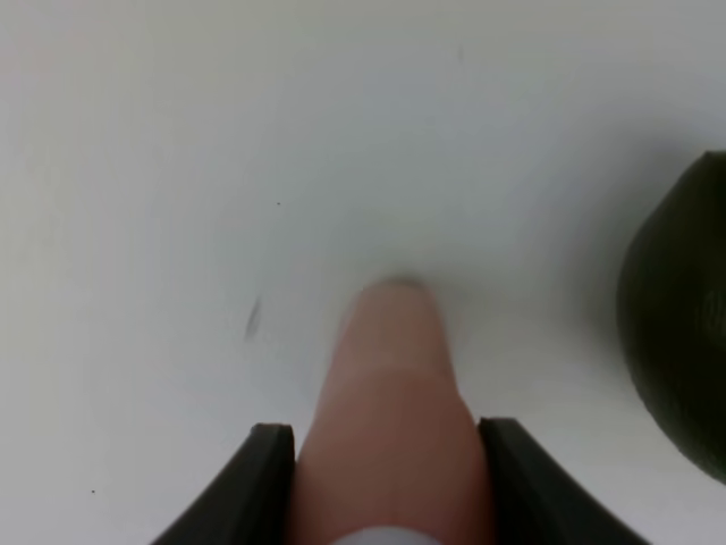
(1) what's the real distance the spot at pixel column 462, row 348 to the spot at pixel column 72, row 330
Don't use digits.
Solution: Twelve centimetres.
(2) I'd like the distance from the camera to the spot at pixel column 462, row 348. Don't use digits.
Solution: Twenty centimetres.
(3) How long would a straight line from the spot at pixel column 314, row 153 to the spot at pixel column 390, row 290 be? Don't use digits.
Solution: Four centimetres.
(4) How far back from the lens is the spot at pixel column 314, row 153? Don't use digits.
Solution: Twenty centimetres.
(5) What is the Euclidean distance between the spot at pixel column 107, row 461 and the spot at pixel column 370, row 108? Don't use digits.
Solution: Thirteen centimetres.
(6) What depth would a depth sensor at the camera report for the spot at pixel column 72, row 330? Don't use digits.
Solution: Twenty-one centimetres.
